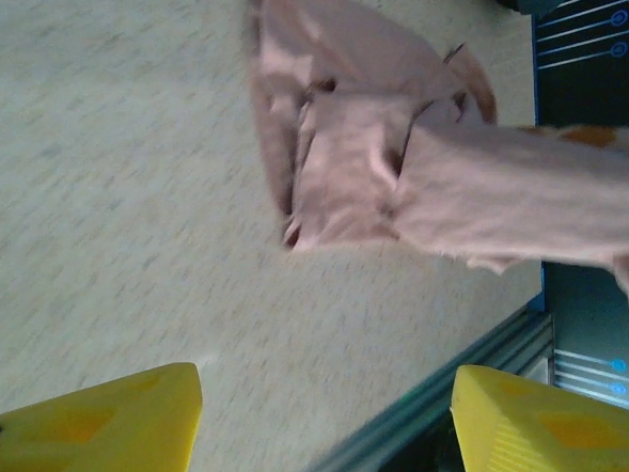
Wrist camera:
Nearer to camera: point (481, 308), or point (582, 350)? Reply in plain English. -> Looks like point (481, 308).
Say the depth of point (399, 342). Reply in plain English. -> Close to 39.0 centimetres.
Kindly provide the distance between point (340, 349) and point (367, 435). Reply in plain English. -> About 9.3 centimetres.
